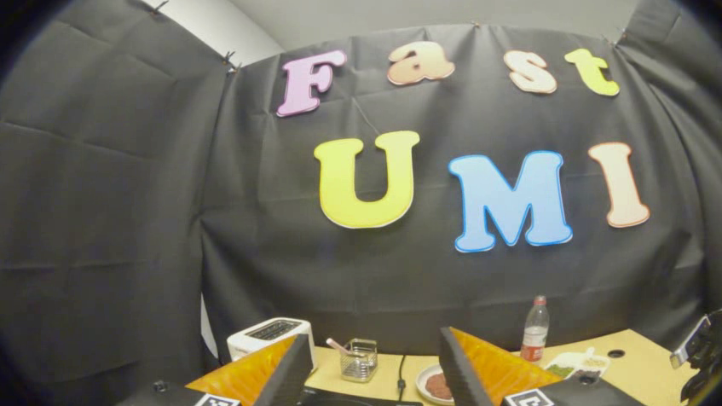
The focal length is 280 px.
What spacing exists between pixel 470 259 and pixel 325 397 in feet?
1.850

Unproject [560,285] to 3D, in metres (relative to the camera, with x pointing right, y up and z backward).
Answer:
(0.591, -0.269, -0.614)

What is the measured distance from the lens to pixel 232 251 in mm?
925

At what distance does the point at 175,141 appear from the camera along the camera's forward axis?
885 mm

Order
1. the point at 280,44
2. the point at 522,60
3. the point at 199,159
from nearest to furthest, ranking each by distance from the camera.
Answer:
1. the point at 522,60
2. the point at 199,159
3. the point at 280,44

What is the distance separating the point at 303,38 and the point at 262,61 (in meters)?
1.462

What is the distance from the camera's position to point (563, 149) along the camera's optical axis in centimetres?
69.4

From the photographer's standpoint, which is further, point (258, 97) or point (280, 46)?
point (280, 46)

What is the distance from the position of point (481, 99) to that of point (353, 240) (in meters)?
0.697

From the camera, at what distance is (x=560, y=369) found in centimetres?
41.3

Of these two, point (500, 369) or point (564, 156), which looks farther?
point (564, 156)

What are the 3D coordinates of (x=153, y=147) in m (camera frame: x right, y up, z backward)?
(-0.777, 0.248, -0.781)

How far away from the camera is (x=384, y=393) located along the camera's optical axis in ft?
1.636

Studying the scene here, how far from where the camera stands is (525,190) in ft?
2.341

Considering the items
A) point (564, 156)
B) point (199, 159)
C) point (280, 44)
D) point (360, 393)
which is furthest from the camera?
point (280, 44)

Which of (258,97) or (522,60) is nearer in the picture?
(522,60)

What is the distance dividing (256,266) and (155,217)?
43.2 centimetres

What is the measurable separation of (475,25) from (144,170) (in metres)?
1.507

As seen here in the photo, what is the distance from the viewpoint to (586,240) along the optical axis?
614 millimetres

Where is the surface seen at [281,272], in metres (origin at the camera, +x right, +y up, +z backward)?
(-0.272, -0.266, -0.872)

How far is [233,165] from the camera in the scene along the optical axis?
1.002m

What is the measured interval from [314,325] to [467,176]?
731 mm

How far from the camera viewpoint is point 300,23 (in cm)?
199.3
